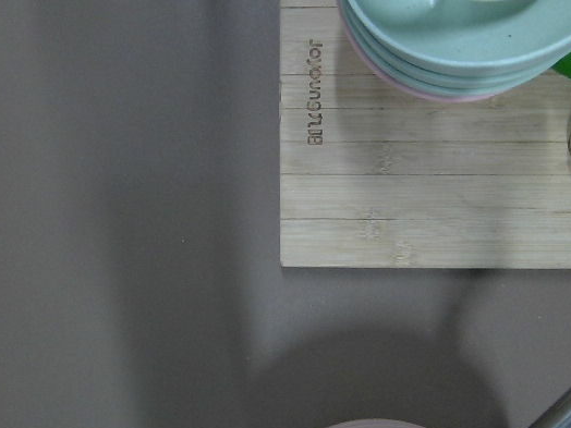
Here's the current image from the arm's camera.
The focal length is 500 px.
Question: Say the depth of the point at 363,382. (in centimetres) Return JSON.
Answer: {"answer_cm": 36.6}

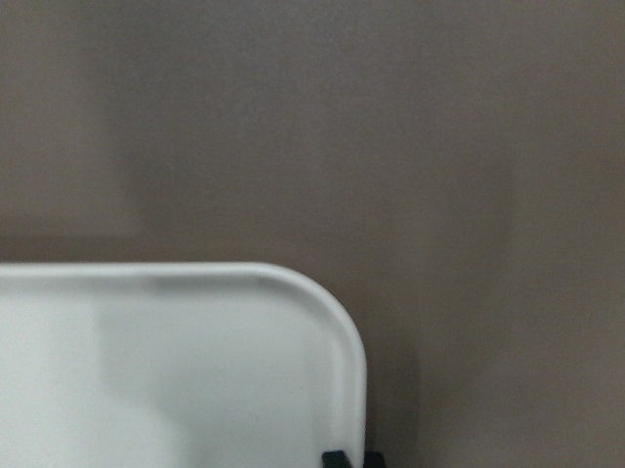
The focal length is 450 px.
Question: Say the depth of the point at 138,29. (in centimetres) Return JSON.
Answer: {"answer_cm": 12.8}

